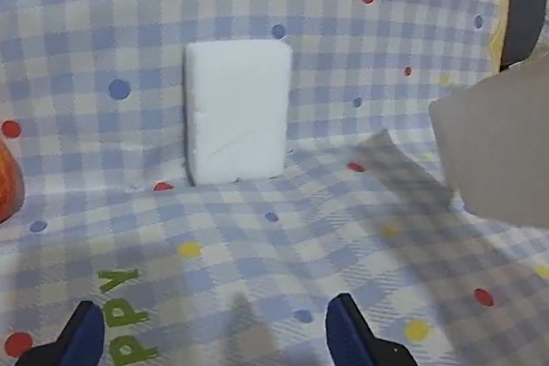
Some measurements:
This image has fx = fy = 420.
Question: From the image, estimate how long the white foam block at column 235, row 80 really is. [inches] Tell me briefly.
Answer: The estimated length of the white foam block at column 235, row 80 is 3.9 in.

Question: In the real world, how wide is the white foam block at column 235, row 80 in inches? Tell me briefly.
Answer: The estimated width of the white foam block at column 235, row 80 is 2.8 in.

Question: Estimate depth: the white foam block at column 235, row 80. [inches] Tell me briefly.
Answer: Measured from the camera, the white foam block at column 235, row 80 is 10.6 in away.

